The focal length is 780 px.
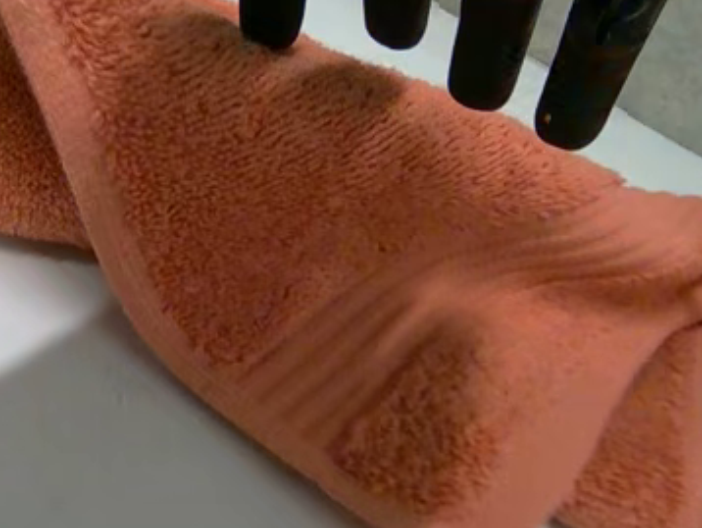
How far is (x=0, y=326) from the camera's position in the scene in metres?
0.163

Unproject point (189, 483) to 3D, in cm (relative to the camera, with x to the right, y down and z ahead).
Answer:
(-3.3, 4.5, 15.4)

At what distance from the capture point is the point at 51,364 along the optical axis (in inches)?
6.37

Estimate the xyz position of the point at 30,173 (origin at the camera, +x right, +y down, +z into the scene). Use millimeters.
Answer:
(-77, -22, 179)

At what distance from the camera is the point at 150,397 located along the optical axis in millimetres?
166

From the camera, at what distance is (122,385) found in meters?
0.165

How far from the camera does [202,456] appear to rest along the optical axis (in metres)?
0.160

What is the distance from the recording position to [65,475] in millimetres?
142

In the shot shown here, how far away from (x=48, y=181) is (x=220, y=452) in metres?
0.077

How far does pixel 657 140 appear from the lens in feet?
2.054

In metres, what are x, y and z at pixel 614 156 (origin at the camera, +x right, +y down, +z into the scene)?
(0.165, -0.067, 0.524)

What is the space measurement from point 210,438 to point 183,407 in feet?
0.033

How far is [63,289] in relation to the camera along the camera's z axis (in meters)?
0.179

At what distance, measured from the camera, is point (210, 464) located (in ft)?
0.522
